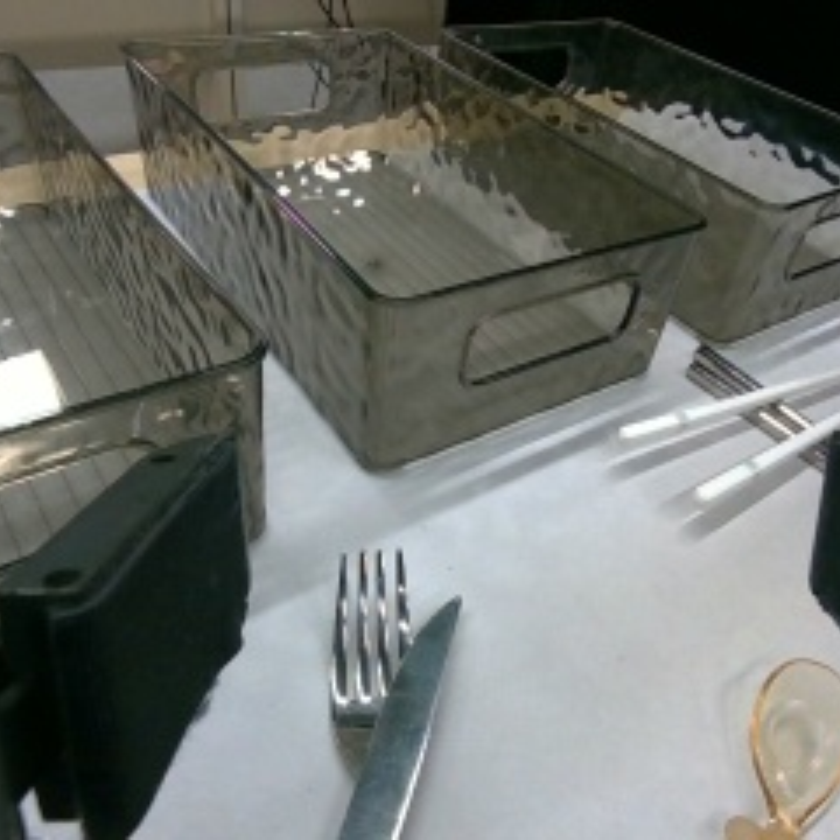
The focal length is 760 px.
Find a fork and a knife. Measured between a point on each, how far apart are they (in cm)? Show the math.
Fork: pixel (365, 656), depth ≈ 22.0 cm
Knife: pixel (404, 726), depth ≈ 20.4 cm
Difference in the image plane ≈ 1.9 cm
Depth difference = 22.0 - 20.4 = 1.6 cm
Distance = sqrt(difference in the image plane^2 + depth difference^2) = sqrt(1.9^2 + 1.6^2) = 2.5 cm
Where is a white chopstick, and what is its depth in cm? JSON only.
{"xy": [722, 484], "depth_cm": 30.1}
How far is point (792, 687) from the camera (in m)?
0.23
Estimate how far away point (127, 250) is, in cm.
28.1
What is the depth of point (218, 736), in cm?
20.0
